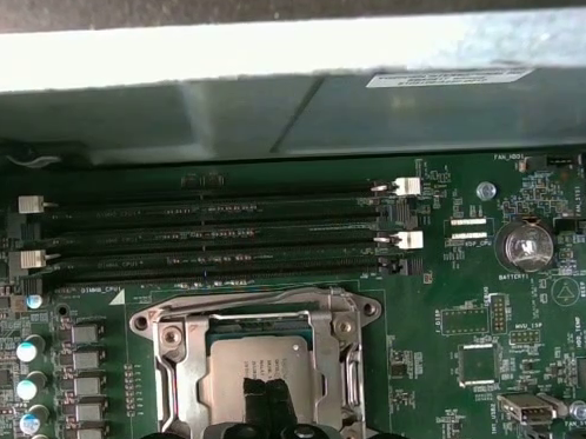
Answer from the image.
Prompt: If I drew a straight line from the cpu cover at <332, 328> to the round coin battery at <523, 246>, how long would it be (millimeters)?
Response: 85

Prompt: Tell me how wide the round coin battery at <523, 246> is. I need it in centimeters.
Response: 2

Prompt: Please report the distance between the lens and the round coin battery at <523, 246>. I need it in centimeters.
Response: 19

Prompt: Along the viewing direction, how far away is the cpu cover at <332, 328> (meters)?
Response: 0.19

